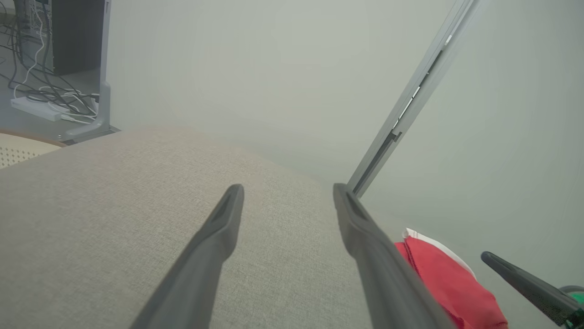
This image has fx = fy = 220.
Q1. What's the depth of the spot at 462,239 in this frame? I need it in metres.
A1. 0.71 metres.

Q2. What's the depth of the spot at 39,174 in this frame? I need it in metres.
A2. 0.23 metres.

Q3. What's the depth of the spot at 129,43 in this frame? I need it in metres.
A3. 0.66 metres.

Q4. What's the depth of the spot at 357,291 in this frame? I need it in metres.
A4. 0.24 metres.

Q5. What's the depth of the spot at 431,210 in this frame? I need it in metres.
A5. 0.70 metres.

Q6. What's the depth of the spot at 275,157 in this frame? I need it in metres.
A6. 0.74 metres.

